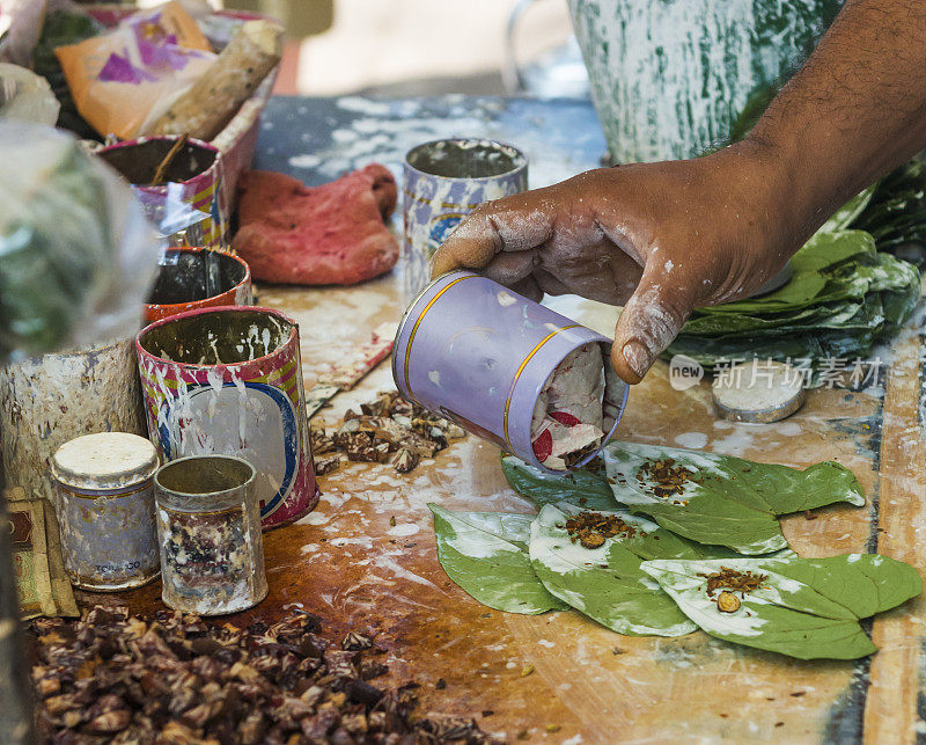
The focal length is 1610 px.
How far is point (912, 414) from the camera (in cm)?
74.3
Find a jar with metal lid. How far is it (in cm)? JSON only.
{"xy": [107, 510], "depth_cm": 62.3}
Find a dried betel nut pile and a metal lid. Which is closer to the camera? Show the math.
Dried betel nut pile: at (383, 436), depth ≈ 73.7 cm
Metal lid: at (104, 461), depth ≈ 62.8 cm
Depths: 62.8 < 73.7
Closer: metal lid
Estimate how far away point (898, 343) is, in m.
0.805
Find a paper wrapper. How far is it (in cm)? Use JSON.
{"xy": [38, 559], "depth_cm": 63.4}
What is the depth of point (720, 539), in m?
0.652
